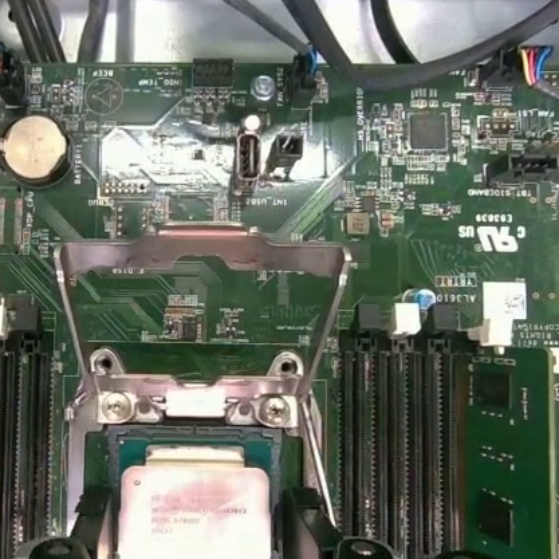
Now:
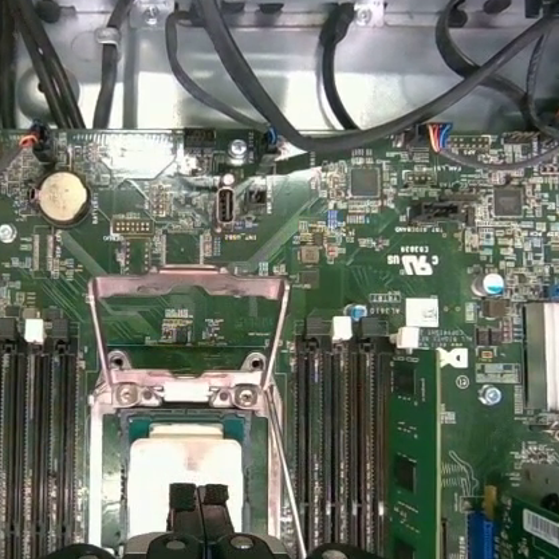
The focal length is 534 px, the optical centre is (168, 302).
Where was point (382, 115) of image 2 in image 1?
[446, 49]
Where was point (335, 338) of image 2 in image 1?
[397, 332]
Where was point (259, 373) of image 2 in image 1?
[292, 379]
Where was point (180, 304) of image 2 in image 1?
[187, 289]
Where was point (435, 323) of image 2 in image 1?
[522, 315]
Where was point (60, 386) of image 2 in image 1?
[30, 395]
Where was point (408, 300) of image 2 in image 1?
[486, 285]
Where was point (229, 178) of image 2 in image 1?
[254, 122]
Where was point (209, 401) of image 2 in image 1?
[226, 416]
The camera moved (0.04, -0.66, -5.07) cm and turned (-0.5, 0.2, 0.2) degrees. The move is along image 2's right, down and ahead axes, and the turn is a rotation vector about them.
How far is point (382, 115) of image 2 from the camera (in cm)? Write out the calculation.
Match in image 1: (446, 49)
Lens distortion: small
With the camera's turn undone = (446, 49) rotated by (0.5, -0.2, -0.2) degrees = (444, 43)
Parallax in y = 43 - 115 = -72 px
Pixels from centre = 43 - 302 = -259 px
Depth = (focal length * move down - pixels from centre * move ahead) / parallax = (534 * (-0.66) - (-259) * (-5.07)) / (-72) = (-352.44 - 1313.13) / (-72) = -1665.57 / (-72) = 23.1 cm
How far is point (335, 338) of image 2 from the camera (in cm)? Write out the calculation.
Match in image 1: (397, 332)
Lens distortion: small
With the camera's turn undone = (397, 332) rotated by (0.5, -0.2, -0.2) degrees = (395, 326)
Parallax in x = 395 - 335 = 60 px
Pixels from centre = 395 - 168 = 227 px
Depth = (focal length * move right - pixels from centre * move ahead) / parallax = (534 * 0.04 - 227 * (-5.07)) / 60 = (21.36 - (-1150.89)) / 60 = 1172.25 / 60 = 19.5 cm
